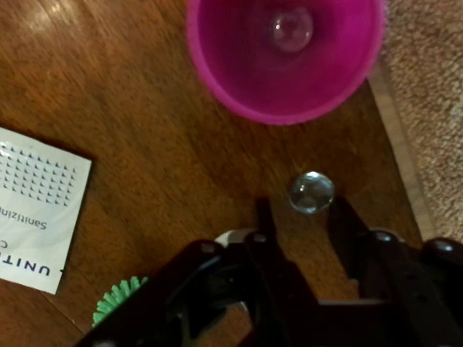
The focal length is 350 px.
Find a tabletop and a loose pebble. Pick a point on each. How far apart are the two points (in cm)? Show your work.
Tabletop: at (120, 72), depth ≈ 14.3 cm
Loose pebble: at (311, 193), depth ≈ 16.5 cm
Gap across the image ≈ 9.6 cm
Depth gap = 16.5 − 14.3 = 2.2 cm
Straight-line distance = √(gap across the image² + depth gap²) = √(9.6² + 2.2²) = 9.8 cm
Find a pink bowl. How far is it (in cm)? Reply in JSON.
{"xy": [282, 103], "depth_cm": 12.8}
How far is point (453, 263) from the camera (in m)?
0.111
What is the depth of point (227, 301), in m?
0.121
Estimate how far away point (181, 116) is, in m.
0.150
